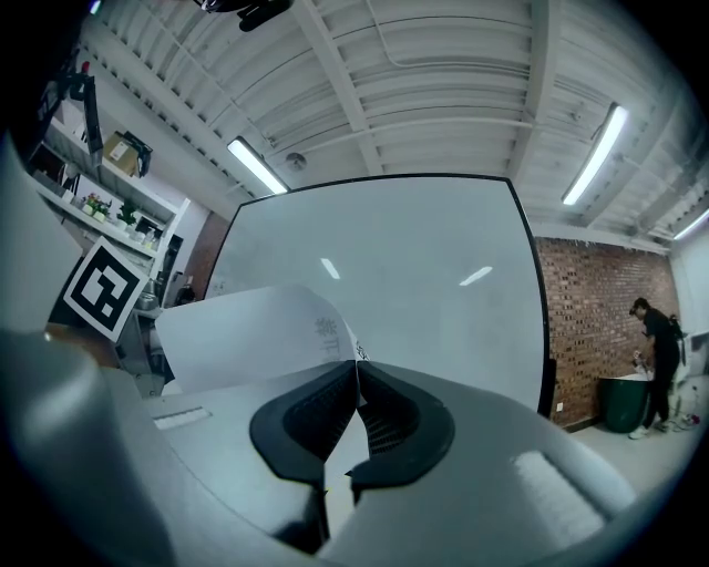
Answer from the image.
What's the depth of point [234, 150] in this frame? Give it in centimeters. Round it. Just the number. 110
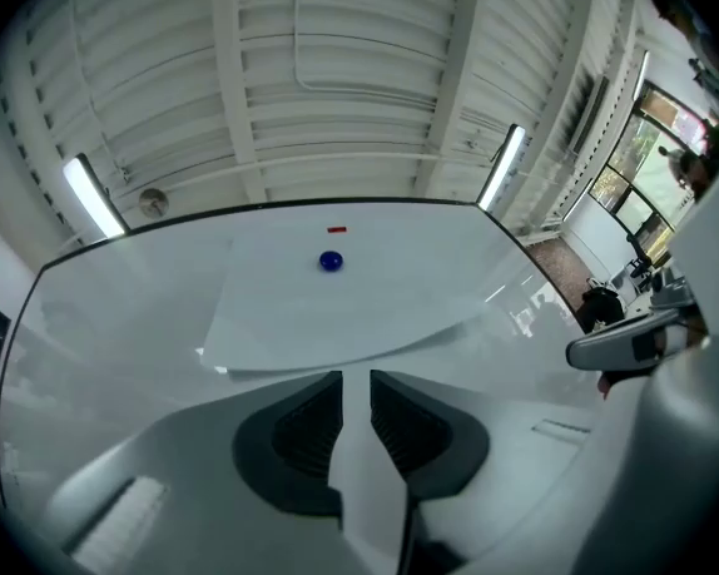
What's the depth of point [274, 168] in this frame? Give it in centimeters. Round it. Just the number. 121
